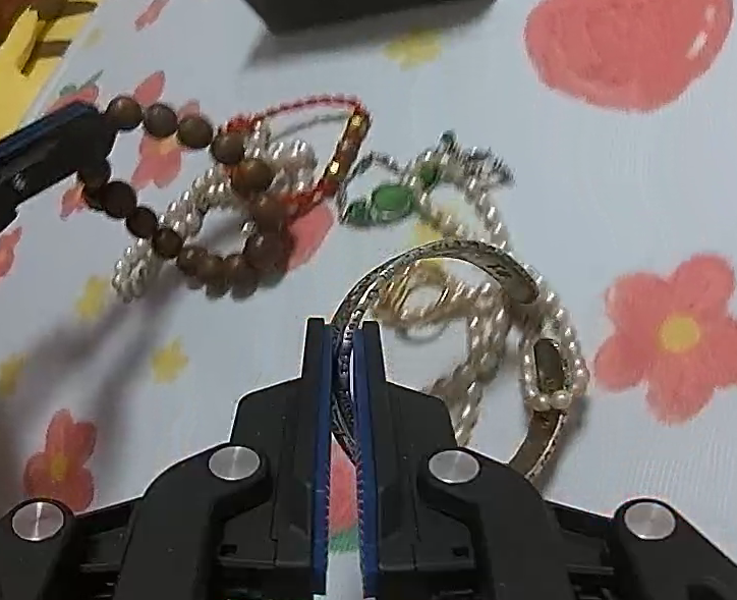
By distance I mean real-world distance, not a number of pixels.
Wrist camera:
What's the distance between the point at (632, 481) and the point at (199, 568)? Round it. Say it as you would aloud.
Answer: eleven centimetres
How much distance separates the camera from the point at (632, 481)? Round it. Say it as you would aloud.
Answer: fourteen centimetres
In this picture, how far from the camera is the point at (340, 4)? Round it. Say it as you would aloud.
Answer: twenty-six centimetres
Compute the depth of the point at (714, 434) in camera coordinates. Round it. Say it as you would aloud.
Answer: thirteen centimetres
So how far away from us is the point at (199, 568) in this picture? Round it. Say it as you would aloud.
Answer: seven centimetres
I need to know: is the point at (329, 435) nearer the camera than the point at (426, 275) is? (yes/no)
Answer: yes
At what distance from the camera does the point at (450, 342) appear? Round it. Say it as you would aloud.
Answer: eighteen centimetres
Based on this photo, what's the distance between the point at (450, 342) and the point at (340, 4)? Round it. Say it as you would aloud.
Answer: seventeen centimetres
